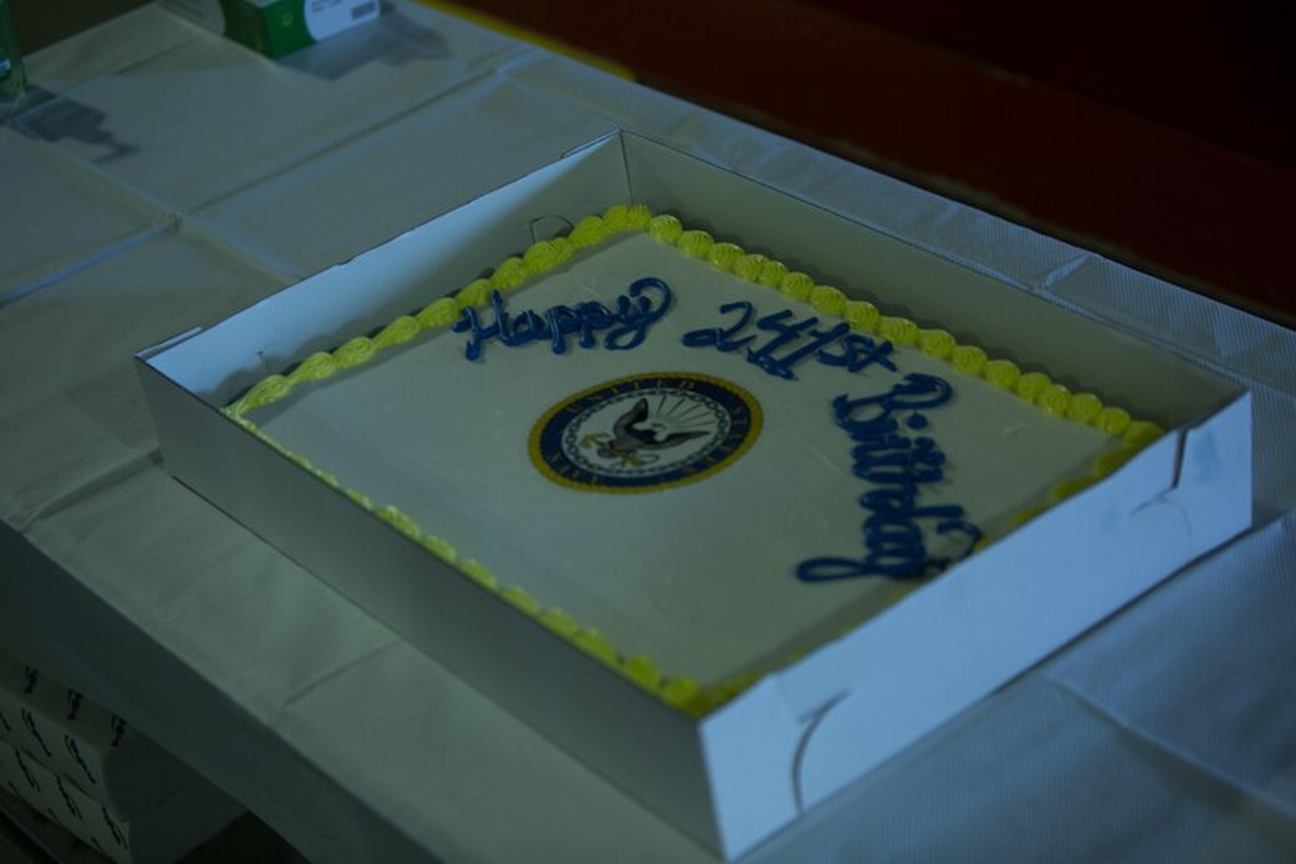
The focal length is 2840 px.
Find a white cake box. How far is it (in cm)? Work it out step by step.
Location: (813, 690)
Edge pixels: (157, 424), (1237, 532)
Size in pixels = √((1237 - 157)² + (532 - 424)²) = 1085 px
Real size ≈ 55.6 cm
Depth = focal length × real size / size in pixels = 2840 × 55.6 / 1085 = 145.5 cm
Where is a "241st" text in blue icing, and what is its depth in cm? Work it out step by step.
Location: (786, 338)
Edge pixels: (687, 333), (889, 353)
Size in pixels = √((889 - 687)² + (353 - 333)²) = 203 px
Real size ≈ 11.8 cm
Depth = focal length × real size / size in pixels = 2840 × 11.8 / 203 = 165.1 cm
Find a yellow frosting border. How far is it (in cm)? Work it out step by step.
Location: (748, 271)
Edge pixels: (223, 411), (1153, 424)
Size in pixels = √((1153 - 223)² + (424 - 411)²) = 930 px
Real size ≈ 54.2 cm
Depth = focal length × real size / size in pixels = 2840 × 54.2 / 930 = 165.5 cm
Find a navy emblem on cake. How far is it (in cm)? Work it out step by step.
Location: (645, 432)
Edge pixels: (530, 451), (760, 414)
Size in pixels = √((760 - 530)² + (451 - 414)²) = 233 px
Real size ≈ 13.0 cm
Depth = focal length × real size / size in pixels = 2840 × 13.0 / 233 = 158.5 cm
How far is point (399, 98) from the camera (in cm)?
209.5
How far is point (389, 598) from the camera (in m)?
1.493
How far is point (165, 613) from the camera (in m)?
1.540
